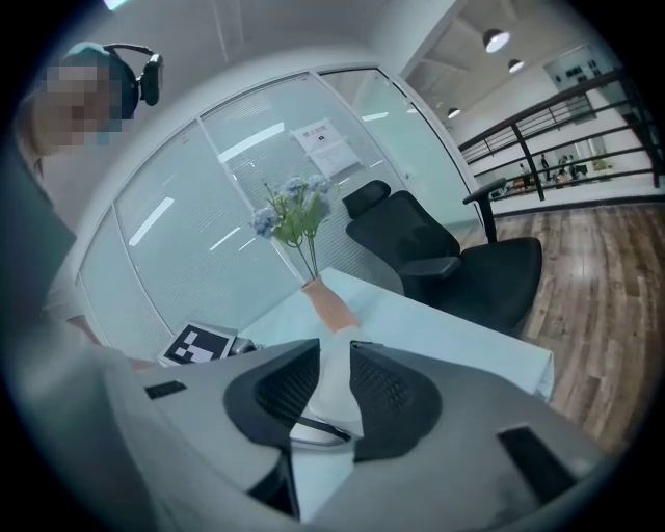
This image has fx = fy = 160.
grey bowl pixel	can't see any grey bowl
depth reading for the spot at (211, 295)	35.1 in
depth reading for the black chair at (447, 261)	13.9 in
